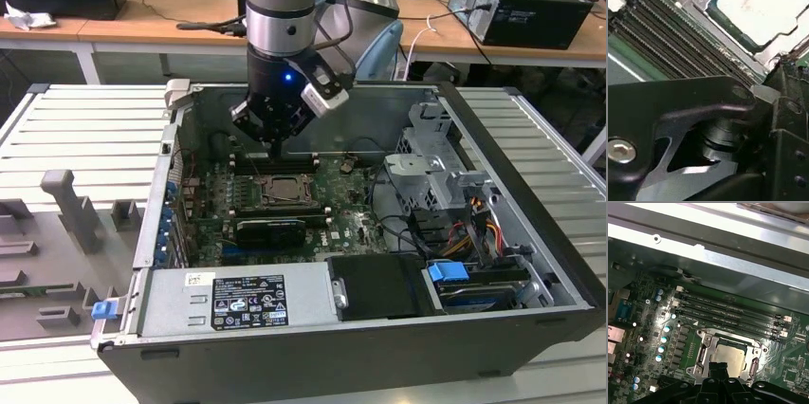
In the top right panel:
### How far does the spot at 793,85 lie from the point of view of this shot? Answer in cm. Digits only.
14

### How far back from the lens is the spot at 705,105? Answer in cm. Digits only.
10

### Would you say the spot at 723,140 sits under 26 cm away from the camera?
Yes

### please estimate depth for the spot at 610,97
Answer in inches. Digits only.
3

